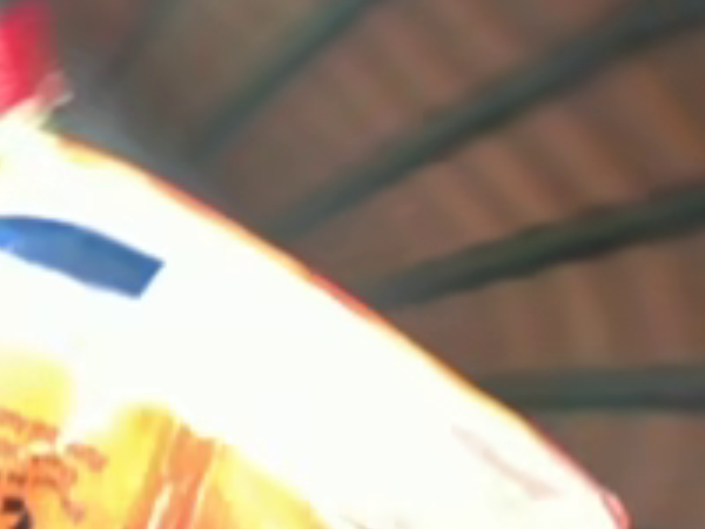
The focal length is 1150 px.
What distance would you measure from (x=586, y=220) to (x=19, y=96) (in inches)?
7.82

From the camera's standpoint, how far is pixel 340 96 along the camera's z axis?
0.27m

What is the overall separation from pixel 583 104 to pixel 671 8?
0.098 ft

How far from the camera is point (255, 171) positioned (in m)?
0.32

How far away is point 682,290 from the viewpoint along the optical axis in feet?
0.74

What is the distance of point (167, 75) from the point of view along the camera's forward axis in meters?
0.32

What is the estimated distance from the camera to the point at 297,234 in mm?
329

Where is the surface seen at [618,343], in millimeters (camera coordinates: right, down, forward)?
(54, 17, 248)

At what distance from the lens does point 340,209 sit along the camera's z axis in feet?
1.00

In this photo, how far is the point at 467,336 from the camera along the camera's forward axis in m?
0.29

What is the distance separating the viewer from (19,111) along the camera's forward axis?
35.7 centimetres

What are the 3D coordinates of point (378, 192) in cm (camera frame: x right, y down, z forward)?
(0.5, -1.7, 28.6)

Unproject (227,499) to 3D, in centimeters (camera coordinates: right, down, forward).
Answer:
(-0.8, 1.4, 6.9)

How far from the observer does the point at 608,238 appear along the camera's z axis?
0.23m
